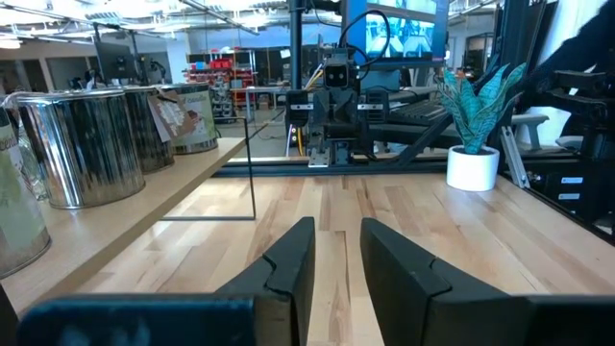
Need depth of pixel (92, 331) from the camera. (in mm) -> Approx. 36 mm.
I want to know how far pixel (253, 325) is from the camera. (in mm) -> Approx. 36 mm.
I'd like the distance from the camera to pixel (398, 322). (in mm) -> Approx. 74 mm.
